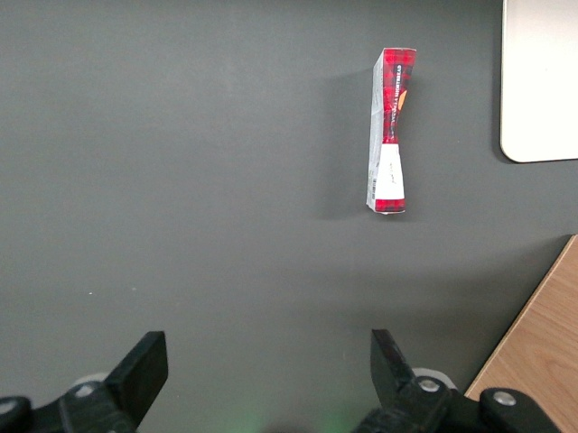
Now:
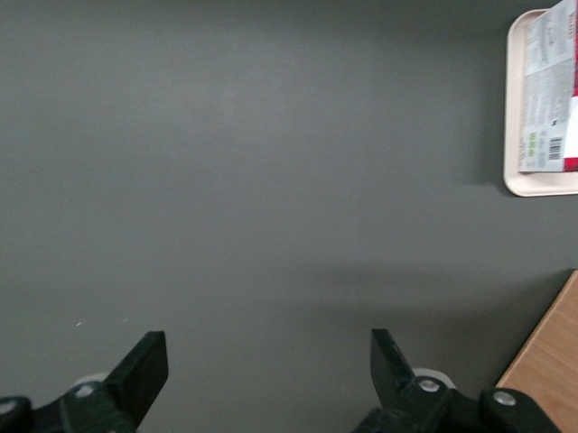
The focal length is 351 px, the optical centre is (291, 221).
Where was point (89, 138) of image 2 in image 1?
[97, 113]
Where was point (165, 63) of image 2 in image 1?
[167, 38]
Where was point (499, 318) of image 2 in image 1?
[497, 284]
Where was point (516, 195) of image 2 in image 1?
[514, 161]
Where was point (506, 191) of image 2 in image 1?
[503, 158]
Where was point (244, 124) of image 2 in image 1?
[244, 96]
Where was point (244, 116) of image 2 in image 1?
[244, 89]
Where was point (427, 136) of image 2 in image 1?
[424, 104]
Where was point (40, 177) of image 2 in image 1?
[51, 152]
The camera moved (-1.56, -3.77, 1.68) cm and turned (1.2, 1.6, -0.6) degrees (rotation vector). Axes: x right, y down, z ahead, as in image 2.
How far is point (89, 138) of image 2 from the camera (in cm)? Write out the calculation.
In image 1: (97, 113)
Lens distortion: small
Corrected for the turn = (97, 113) rotated by (-1.2, -1.6, 0.6) degrees = (86, 117)
Shift in y = 117 - 138 = -21 px
Pixels from centre = 117 - 221 = -104 px
Depth = (focal length · move down - pixels from centre · move ahead) / shift = (351 · (-3.77) - (-104) · 1.68) / (-21) = (-1323.27 - (-174.72)) / (-21) = -1148.55 / (-21) = 54.7 cm
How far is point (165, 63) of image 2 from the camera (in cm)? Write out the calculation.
In image 1: (167, 38)
Lens distortion: small
Corrected for the turn = (167, 38) rotated by (-1.2, -1.6, 0.6) degrees = (159, 44)
Shift in y = 44 - 63 = -19 px
Pixels from centre = 44 - 221 = -177 px
Depth = (focal length · move down - pixels from centre · move ahead) / shift = (351 · (-3.77) - (-177) · 1.68) / (-19) = (-1323.27 - (-297.36)) / (-19) = -1025.91 / (-19) = 54.0 cm
